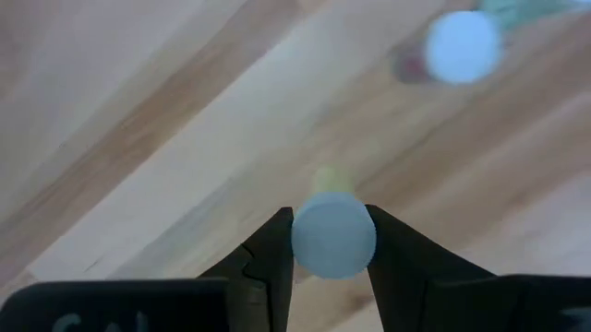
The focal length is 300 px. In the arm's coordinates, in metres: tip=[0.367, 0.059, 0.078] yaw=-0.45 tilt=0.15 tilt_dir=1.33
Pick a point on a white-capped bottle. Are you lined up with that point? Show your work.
White-capped bottle: at (333, 233)
Where the gripper would land: (326, 220)
Gap right in the image ≈ 0.001 m
Gap up in the image ≈ 0.004 m
Image right, in the arm's axes = (cos(yaw), sin(yaw)) = (cos(-0.45), sin(-0.45)) = (0.900, -0.435)
Image up, in the arm's axes = (-sin(yaw), cos(yaw)) = (0.435, 0.900)
Move = gap right × image right + gap up × image up = 0.001 × (0.900, -0.435) + 0.004 × (0.435, 0.900) = (0.003, 0.003) m
Goal = tip + move = (0.367, 0.059) + (0.003, 0.003) = (0.370, 0.062) m
Distance to move = √(0.003² + 0.003²) = 0.004 m
Lined up (within 0.02 m)? 0.004 < 0.02, so yes
